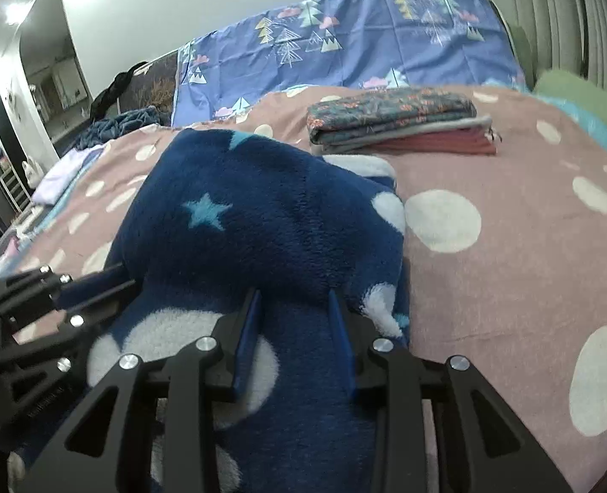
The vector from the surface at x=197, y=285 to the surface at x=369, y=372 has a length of 7.9 cm.
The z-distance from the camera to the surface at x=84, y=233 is 33.4 cm.
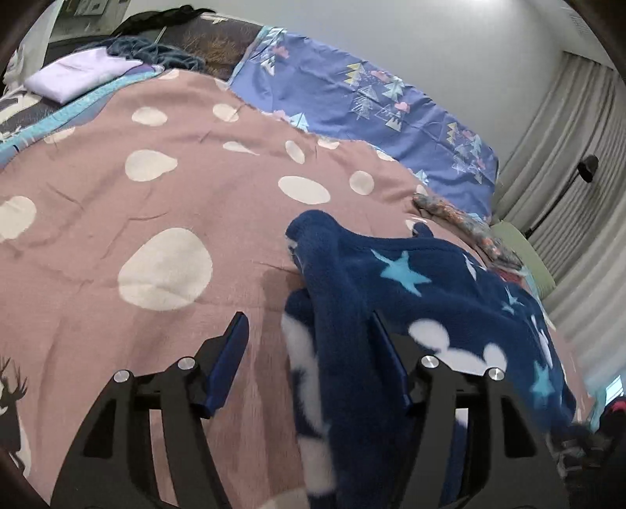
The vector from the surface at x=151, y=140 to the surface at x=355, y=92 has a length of 88.5 cm.
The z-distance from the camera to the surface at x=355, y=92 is 83.8 cm.
